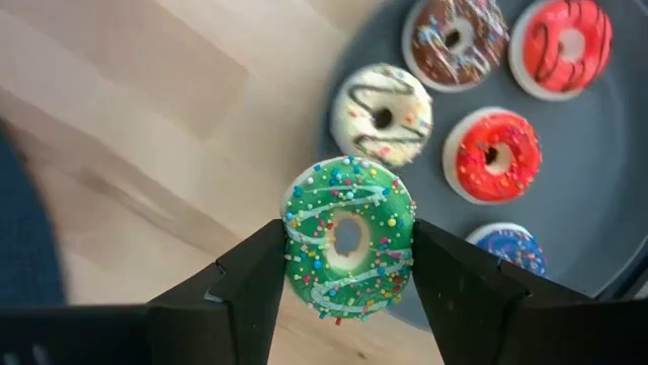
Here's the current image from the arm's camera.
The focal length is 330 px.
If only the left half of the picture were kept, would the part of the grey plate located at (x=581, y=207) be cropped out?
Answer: Yes.
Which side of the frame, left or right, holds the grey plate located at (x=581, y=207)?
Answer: Right.
